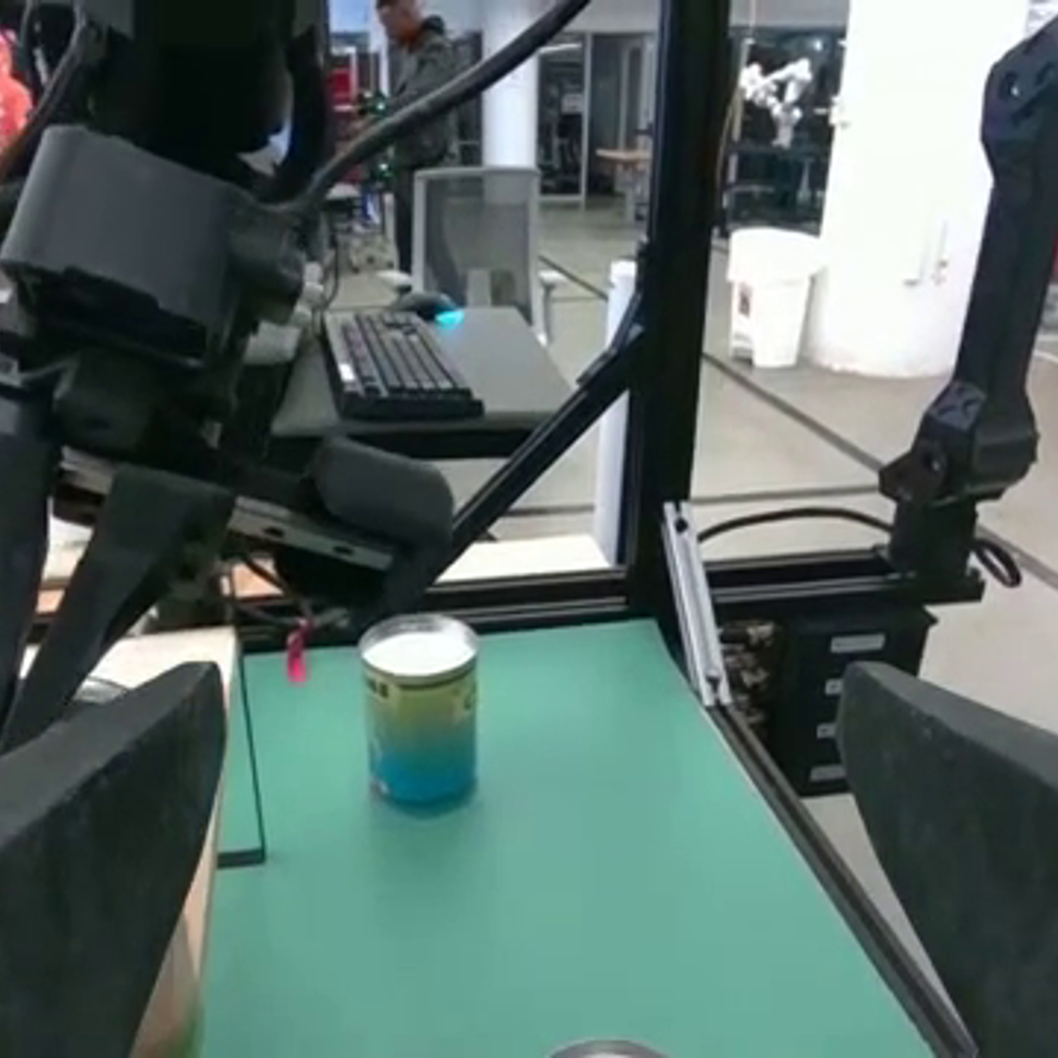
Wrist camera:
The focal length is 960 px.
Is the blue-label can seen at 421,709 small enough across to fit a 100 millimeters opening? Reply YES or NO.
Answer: YES
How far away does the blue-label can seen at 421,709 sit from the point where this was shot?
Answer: The blue-label can seen at 421,709 sits about 53.0 centimeters away.
